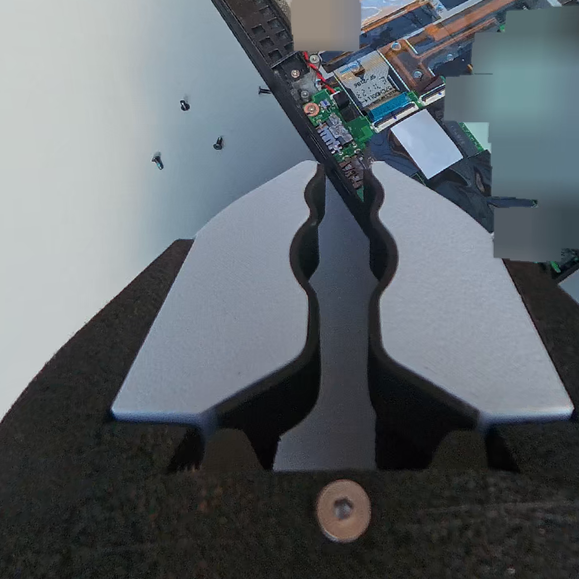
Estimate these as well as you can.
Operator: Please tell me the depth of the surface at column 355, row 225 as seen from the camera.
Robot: 190 millimeters
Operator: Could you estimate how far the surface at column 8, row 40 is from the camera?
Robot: 213 millimeters
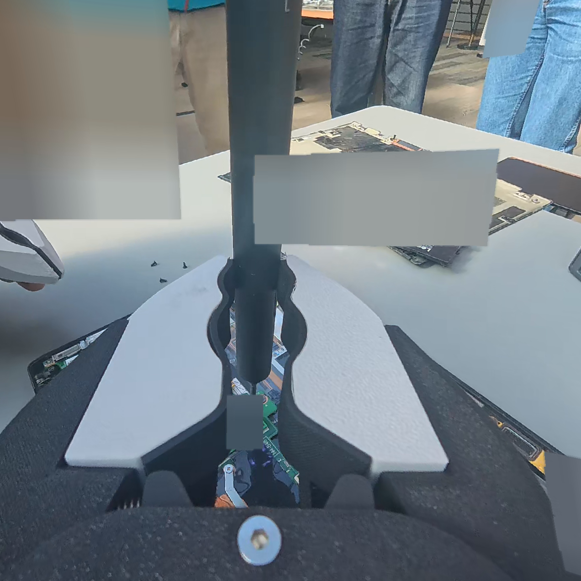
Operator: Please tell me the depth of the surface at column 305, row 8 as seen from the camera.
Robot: 2262 millimeters
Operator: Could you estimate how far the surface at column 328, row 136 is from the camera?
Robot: 570 millimeters
